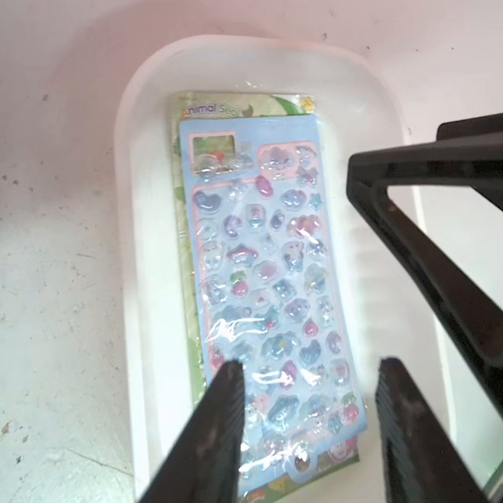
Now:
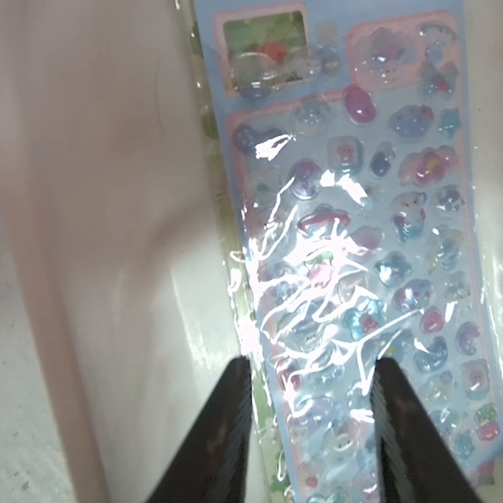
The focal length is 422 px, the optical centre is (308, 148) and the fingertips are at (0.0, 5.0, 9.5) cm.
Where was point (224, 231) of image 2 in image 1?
[178, 256]
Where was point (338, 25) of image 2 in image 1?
[252, 144]
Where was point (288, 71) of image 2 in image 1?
[225, 165]
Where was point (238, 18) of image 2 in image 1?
[200, 136]
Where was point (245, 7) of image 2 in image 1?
[205, 131]
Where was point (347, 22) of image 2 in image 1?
[257, 143]
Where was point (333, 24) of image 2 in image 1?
[250, 143]
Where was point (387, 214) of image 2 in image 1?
[280, 253]
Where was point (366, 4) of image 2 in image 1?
[267, 134]
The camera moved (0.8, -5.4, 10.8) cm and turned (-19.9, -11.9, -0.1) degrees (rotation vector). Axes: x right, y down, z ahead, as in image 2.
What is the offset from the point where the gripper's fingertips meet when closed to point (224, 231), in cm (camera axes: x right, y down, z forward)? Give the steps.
Same point in image 1: (178, 256)
Lens distortion: small
Without the rotation = (178, 256) rotated by (19.9, 11.9, 0.1) degrees = (272, 105)
Disparity in y = 105 - 231 = -126 px
Pixels from centre = 105 - 148 = -43 px
Depth = (focal length × move down - pixels from centre × move ahead) / disparity = (422 × (-5.4) - (-43) × 10.8) / (-126) = (-2278.8 - (-464.4)) / (-126) = -1814.4 / (-126) = 14.4 cm
Right of the camera = (x - centre x) × depth / focal length = (224 - 308) × 14.4 / 422 = -2.9 cm
Down from the camera = (y - centre y) × depth / focal length = (231 - 148) × 14.4 / 422 = 2.8 cm
From the fingertips = (right, down, depth) - fingertips = (-2.9, 2.8, 14.4) - (0.0, 5.0, 9.5) = (-2.9, -2.2, 4.9) cm
Is that point where the fingertips would close? no
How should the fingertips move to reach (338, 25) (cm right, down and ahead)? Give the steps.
Same point in image 1: (252, 144)
Lens distortion: small, but non-square pixels can throw off triangulation
Estimated depth ≈ 13.7 cm
Right of the camera ≈ 1.0 cm
Down from the camera ≈ -3.7 cm
From the fingertips = (right, down, depth) - fingertips = (1.0, -3.7, 13.7) - (0.0, 5.0, 9.5) = (1.0, -8.7, 4.2) cm
Is that point where the fingertips would close? no
